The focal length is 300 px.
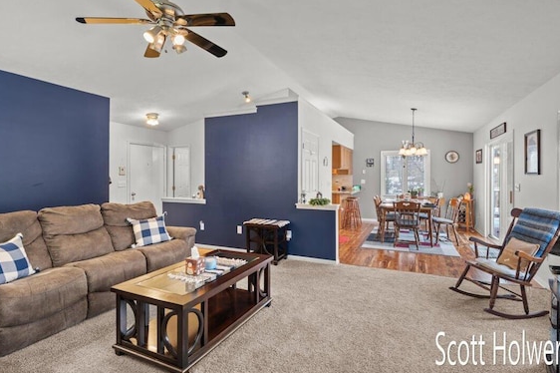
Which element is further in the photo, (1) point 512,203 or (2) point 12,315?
(1) point 512,203

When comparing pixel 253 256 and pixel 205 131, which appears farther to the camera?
pixel 205 131

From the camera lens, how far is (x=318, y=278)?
3716 millimetres

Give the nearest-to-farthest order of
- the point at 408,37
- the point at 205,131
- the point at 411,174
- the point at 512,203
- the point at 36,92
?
the point at 408,37 < the point at 36,92 < the point at 512,203 < the point at 205,131 < the point at 411,174

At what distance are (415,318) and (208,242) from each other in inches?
147

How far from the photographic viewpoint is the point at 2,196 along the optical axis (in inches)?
132

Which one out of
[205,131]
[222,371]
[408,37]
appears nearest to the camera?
[222,371]

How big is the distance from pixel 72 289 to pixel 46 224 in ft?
3.07

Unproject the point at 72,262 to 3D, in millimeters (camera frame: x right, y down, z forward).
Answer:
(-2038, 750, 3018)

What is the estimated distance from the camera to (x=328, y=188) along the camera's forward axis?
6511mm

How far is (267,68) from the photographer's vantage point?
407 centimetres

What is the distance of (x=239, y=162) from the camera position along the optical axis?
5.09 metres

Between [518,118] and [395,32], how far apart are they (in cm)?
291

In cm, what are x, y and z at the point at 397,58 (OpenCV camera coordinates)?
(127, -138, 318)

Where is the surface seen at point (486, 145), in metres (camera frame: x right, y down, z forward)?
(4.31, -0.86, 6.04)

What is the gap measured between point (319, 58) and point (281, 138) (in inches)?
59.2

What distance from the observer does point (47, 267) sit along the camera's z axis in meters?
2.93

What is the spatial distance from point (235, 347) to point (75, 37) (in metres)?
3.18

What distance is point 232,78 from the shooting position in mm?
4270

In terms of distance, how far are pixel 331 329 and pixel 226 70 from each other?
11.0 ft

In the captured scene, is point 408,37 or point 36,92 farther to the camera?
point 36,92

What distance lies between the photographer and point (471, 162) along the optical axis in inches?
292

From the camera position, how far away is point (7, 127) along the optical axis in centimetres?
337
